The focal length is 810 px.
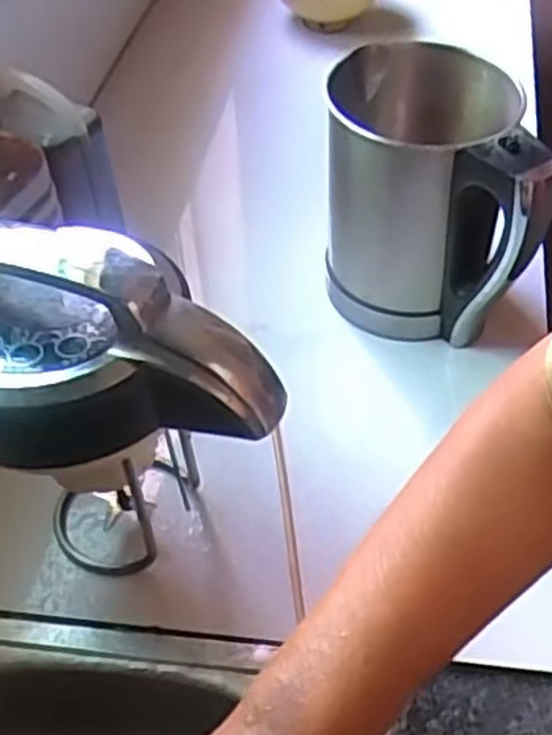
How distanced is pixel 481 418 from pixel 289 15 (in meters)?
1.000

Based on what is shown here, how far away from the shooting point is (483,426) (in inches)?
14.00

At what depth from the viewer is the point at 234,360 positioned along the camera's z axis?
49.9 cm

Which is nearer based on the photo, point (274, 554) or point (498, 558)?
point (498, 558)

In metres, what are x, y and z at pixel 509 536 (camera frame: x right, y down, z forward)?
(0.104, 0.075, 0.343)

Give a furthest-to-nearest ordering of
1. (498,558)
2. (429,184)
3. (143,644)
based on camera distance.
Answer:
1. (429,184)
2. (143,644)
3. (498,558)

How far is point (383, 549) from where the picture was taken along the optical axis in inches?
13.74

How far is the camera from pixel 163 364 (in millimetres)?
459

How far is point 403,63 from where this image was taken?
730 millimetres

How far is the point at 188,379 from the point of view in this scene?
46.4 cm

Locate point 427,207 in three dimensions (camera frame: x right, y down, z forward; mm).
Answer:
(129, -133, 685)

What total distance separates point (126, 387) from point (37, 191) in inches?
11.82

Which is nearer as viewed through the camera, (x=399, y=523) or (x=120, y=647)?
(x=399, y=523)

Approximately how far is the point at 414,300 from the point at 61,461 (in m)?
0.391

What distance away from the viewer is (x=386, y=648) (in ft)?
1.074

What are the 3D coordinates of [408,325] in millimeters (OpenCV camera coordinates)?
(128, -39, 767)

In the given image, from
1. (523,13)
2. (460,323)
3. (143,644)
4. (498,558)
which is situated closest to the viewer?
(498,558)

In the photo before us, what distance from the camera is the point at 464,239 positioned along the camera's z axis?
27.55 inches

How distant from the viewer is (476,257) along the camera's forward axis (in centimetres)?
71.5

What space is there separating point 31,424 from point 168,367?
3.11 inches

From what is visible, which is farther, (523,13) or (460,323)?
(523,13)

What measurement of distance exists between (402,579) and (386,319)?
45.7cm

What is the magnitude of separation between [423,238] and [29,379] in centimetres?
38.5
